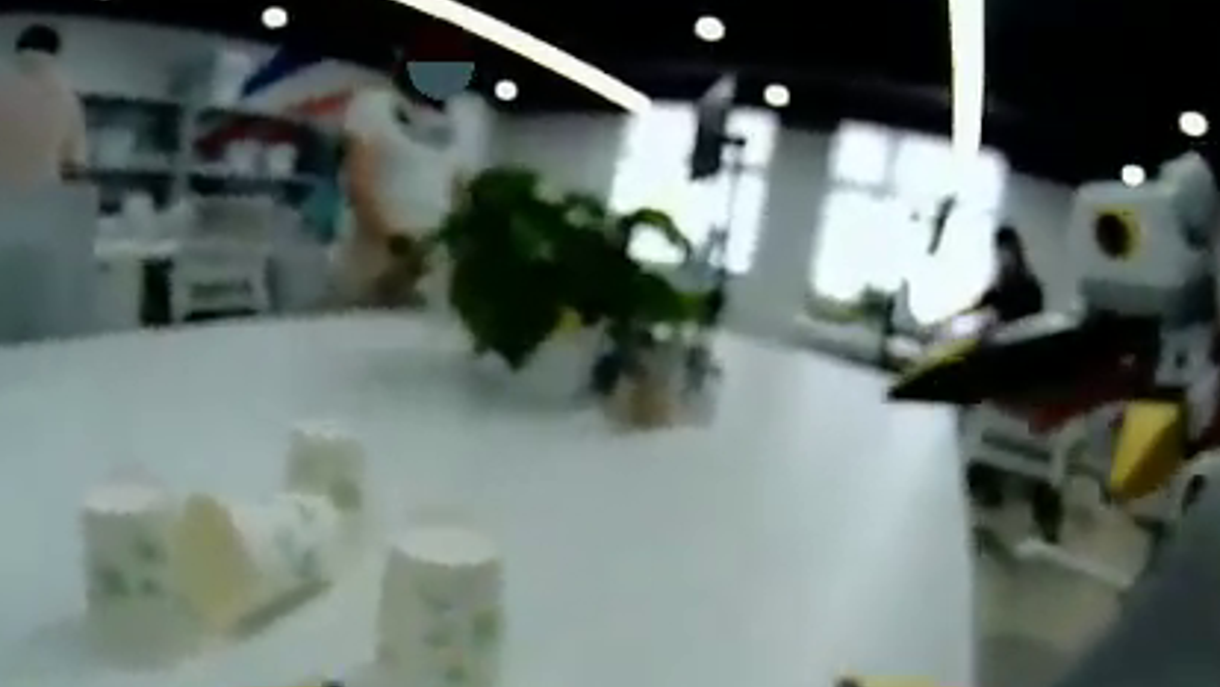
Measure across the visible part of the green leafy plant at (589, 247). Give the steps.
Actual size ≈ 30.5 cm
Opposite edges: (451, 303), (667, 217)
Apparent size = √((667 − 451)² + (303 − 217)²) = 232 px
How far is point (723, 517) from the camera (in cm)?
56.4
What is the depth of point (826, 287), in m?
4.854
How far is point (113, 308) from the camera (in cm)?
213.7
